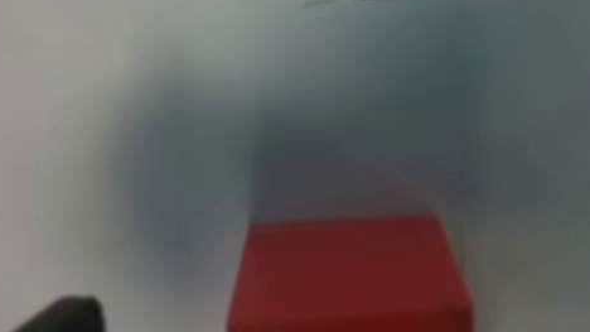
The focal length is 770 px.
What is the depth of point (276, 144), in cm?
15.9
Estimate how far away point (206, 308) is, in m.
0.164
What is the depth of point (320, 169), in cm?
16.1
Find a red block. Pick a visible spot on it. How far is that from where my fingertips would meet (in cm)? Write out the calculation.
Where the fingertips would meet: pixel (384, 322), depth ≈ 12.0 cm
Red block: pixel (349, 320), depth ≈ 12.7 cm
Ahead = object depth - fingertip depth = 12.7 - 12.0 = 0.7 cm
Right of the fingertips ≈ -0.6 cm
Down from the fingertips ≈ 0.1 cm
Total distance = sqrt(ahead^2 + right^2 + down^2) = sqrt(0.7^2 + (-0.6)^2 + 0.1^2) = 0.9 cm
